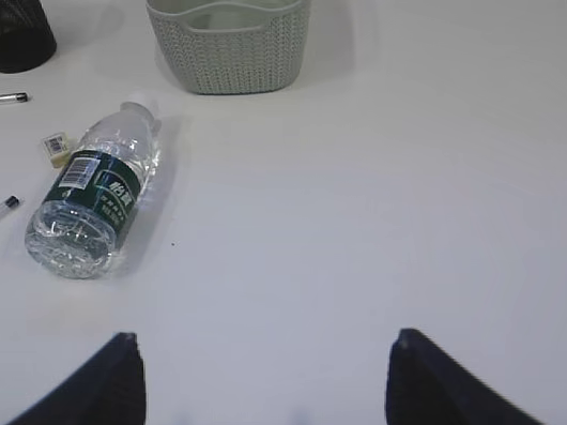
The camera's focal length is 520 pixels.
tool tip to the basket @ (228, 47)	41 cm
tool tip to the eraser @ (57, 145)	42 cm
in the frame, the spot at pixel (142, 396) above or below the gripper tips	below
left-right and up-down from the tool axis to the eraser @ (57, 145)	left 18 cm, then down 5 cm
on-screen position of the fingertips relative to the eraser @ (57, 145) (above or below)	below
